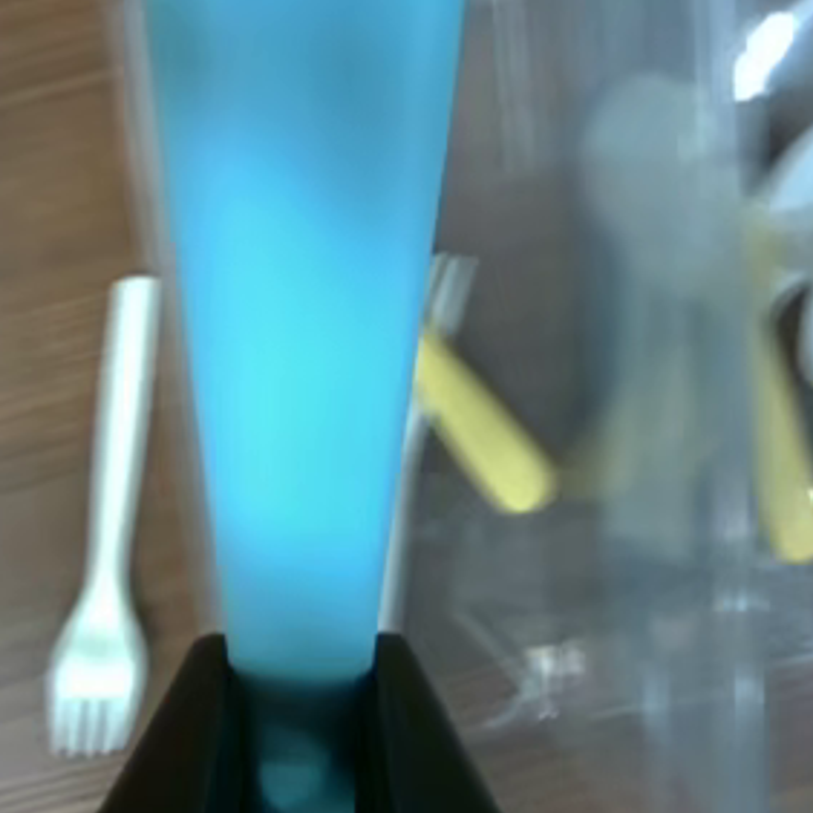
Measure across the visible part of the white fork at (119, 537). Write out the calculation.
Actual size ≈ 15.9 cm
Opposite edges: (83, 755), (158, 305)
Size in the image = sqrt((158 - 83)^2 + (755 - 305)^2) = 456 px
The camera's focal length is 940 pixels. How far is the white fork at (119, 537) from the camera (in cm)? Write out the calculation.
Distance from the camera = focal length * actual size / size in the image = 940 * 15.9 / 456 = 32.8 cm
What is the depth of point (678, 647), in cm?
35.7
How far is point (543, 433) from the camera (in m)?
0.330
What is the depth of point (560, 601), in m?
0.344
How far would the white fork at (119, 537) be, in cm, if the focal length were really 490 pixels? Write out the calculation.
Distance from the camera = focal length * actual size / size in the image = 490 * 15.9 / 456 = 17.1 cm
